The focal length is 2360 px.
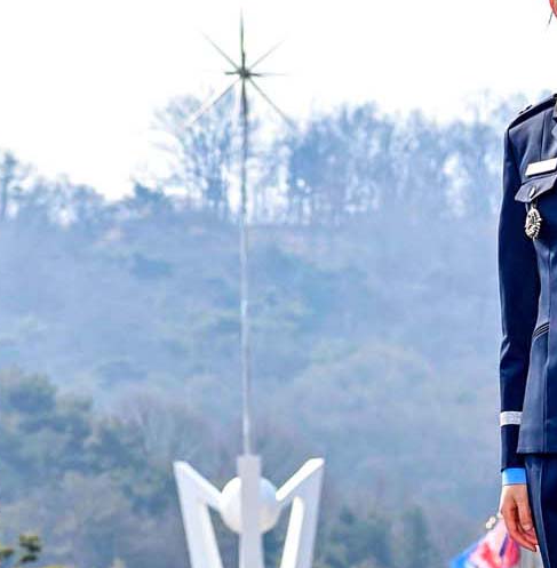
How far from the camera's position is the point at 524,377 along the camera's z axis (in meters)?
5.53

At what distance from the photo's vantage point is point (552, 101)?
570 cm

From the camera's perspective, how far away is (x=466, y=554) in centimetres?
5059

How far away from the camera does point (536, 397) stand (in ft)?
17.6

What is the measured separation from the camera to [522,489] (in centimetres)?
549

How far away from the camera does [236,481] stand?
76118 millimetres

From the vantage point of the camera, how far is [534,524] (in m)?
5.50

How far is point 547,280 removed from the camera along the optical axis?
5443mm
